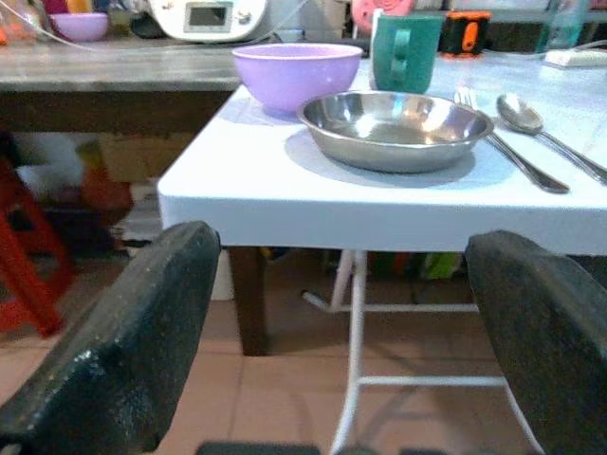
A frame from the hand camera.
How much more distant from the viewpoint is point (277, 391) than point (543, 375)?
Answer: 86.2 cm.
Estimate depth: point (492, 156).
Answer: 32.8 cm.
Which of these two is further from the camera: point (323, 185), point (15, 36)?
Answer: Point (15, 36).
